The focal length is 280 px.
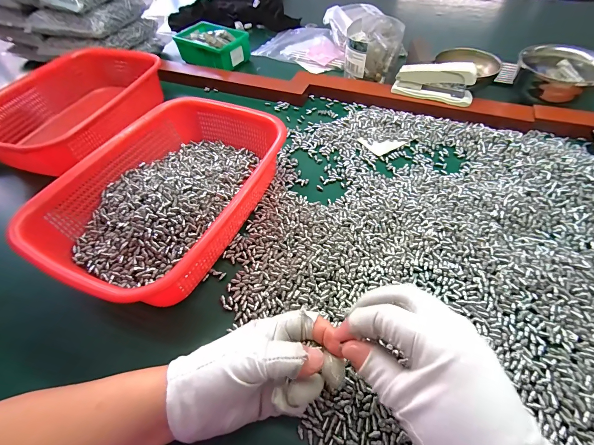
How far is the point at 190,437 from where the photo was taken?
186 mm

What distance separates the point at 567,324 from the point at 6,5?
0.990 m

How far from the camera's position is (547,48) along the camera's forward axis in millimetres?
450

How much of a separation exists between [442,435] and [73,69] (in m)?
0.738

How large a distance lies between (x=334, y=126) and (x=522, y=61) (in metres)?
0.325

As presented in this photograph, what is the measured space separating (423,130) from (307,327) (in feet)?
1.225

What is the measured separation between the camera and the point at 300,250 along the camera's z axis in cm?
31.9

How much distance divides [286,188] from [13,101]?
18.79 inches

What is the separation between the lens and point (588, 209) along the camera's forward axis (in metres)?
0.335

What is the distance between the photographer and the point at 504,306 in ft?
0.913

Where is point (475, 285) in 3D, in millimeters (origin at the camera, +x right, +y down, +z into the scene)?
(186, 66, 292)

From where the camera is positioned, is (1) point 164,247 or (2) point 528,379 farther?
(1) point 164,247

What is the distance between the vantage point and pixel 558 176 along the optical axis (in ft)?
1.170

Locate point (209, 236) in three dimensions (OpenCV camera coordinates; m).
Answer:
(-0.082, 0.013, 0.262)

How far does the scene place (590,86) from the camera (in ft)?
1.374

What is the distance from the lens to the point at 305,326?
0.732ft

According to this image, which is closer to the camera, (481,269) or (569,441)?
(569,441)

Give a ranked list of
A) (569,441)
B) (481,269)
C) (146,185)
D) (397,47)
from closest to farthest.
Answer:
(569,441) < (481,269) < (146,185) < (397,47)

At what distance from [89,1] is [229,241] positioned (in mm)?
559

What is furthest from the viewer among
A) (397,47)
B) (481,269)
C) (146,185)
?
(397,47)

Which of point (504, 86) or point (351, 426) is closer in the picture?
point (351, 426)

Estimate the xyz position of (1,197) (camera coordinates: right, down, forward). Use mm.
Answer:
(-524, -45, 497)

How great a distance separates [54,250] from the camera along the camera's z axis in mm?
310
